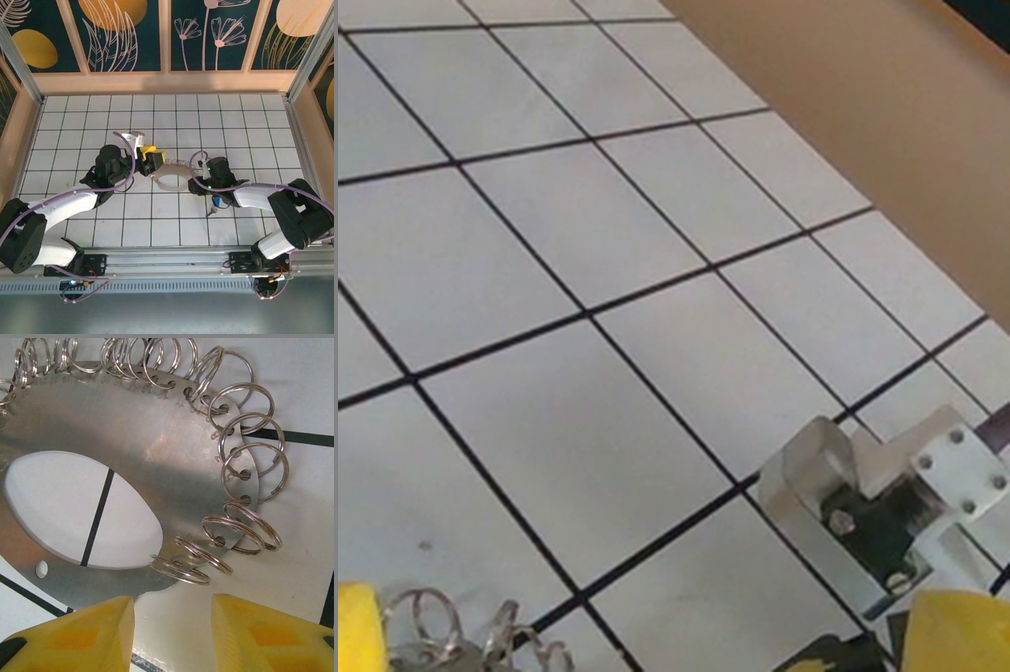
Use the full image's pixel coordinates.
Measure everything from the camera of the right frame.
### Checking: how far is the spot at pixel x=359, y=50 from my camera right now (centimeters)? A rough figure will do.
50 cm

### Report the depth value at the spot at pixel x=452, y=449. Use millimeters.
361 mm

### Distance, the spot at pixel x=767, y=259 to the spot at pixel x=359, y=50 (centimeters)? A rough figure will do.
24 cm

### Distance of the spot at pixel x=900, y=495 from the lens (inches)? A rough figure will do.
9 in

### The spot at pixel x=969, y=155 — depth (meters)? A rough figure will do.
0.72 m

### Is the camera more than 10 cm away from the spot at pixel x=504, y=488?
yes

